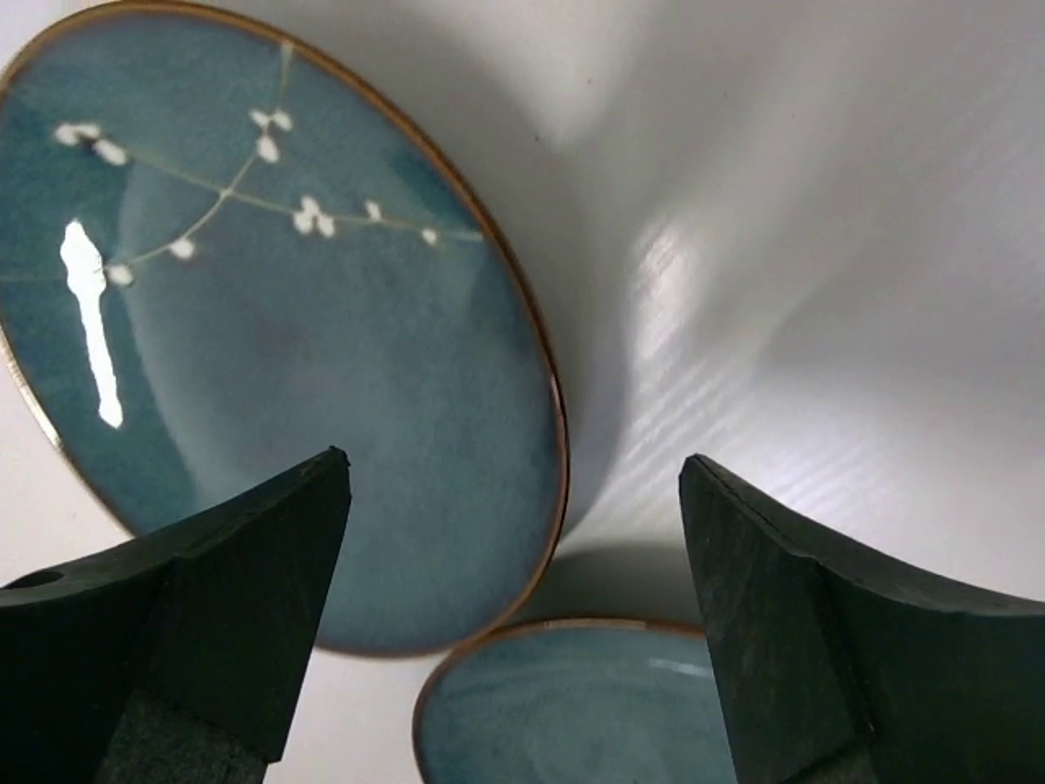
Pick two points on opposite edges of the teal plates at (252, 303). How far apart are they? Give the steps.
Physical span: about 20.6 cm
Opposite edges: (46, 33), (496, 623)
Apparent span = sqrt((496 - 46)^2 + (623 - 33)^2) = 742 px
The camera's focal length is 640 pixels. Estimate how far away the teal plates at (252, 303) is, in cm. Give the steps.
Depth = focal length * physical span / apparent span = 640 * 20.6 / 742 = 17.8 cm
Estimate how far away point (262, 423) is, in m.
0.229
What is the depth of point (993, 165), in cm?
13.2
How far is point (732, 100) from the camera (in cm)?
14.3
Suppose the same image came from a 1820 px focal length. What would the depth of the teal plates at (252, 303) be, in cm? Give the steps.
Depth = focal length * physical span / apparent span = 1820 * 20.6 / 742 = 50.5 cm
